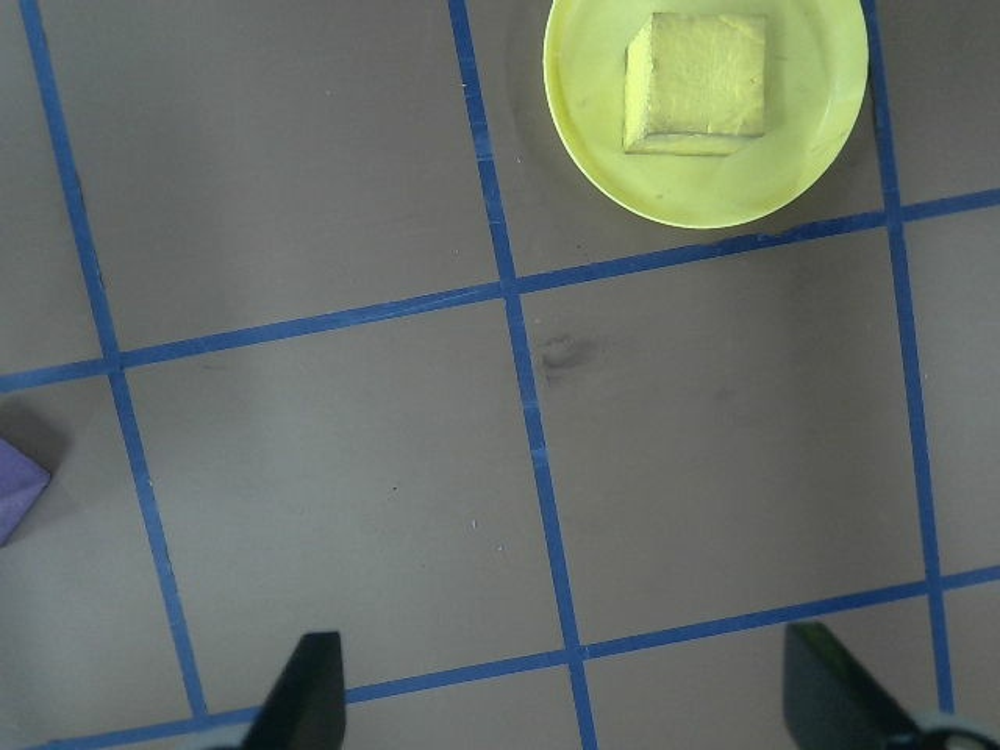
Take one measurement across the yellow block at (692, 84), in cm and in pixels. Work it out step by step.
Real size ≈ 7.5 cm
Opposite edges: (625, 83), (764, 86)
Size in the image = √((764 - 625)² + (86 - 83)²) = 139 px
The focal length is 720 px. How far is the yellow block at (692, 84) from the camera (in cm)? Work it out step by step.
Depth = focal length · real size / size in the image = 720 · 7.5 / 139 = 38.8 cm
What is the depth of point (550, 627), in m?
0.468
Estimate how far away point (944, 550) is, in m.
0.469
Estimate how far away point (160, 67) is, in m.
0.418
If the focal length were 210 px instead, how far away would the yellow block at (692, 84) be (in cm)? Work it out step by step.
Depth = focal length · real size / size in the image = 210 · 7.5 / 139 = 11.3 cm
